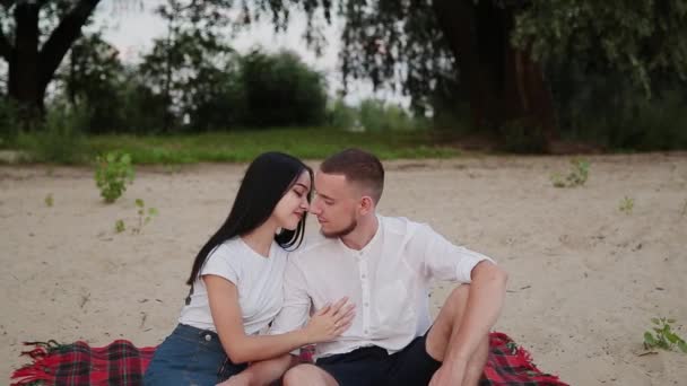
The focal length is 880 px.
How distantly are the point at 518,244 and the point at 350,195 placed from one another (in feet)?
11.0

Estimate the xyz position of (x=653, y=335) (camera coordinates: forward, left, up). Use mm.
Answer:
(4641, -1635, -754)

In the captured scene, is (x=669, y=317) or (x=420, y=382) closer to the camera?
(x=420, y=382)

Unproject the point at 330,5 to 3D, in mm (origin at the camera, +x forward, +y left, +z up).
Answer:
(13570, 200, 2901)

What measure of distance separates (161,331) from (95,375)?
105 centimetres

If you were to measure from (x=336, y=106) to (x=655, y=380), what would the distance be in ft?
51.4

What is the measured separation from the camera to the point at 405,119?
62.7ft

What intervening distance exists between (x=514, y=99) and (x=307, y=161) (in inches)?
157

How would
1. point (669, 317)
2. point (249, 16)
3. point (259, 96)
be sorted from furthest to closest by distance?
point (259, 96) → point (249, 16) → point (669, 317)

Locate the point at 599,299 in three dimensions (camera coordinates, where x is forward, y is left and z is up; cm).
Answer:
(530, -154, -64)

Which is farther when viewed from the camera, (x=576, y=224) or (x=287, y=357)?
(x=576, y=224)

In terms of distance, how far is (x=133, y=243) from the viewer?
21.1 ft

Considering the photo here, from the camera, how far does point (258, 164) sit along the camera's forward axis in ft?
10.6

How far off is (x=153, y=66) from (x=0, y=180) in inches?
296

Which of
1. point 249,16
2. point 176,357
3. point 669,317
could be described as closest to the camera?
point 176,357

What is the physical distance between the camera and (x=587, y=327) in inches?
193

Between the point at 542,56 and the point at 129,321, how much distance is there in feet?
24.1

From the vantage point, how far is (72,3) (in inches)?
534

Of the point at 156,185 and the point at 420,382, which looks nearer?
the point at 420,382

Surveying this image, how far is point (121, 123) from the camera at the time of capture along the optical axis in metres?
16.2

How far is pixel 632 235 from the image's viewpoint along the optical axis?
21.1 ft

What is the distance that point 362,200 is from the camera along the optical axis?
10.7 feet

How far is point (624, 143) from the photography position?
45.4ft
